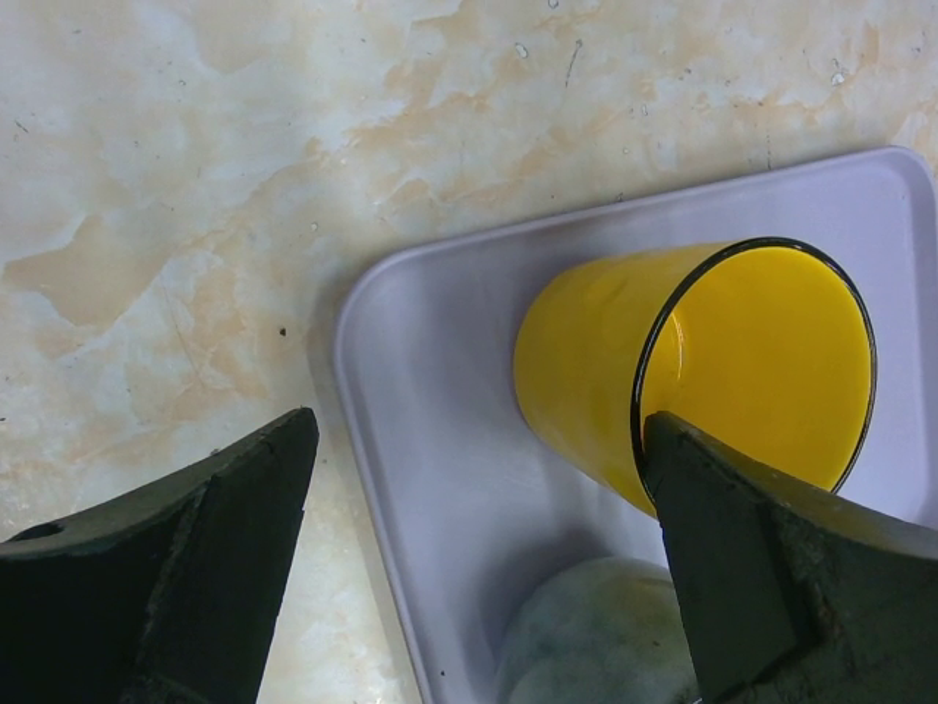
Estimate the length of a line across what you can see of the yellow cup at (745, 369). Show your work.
Actual size ≈ 11.4 cm
Edge pixels: (519, 402), (874, 351)
Apparent size = √((874 − 519)² + (402 − 351)²) = 359 px
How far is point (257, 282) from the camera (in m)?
0.189
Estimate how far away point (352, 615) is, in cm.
21.2
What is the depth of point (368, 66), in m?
0.194
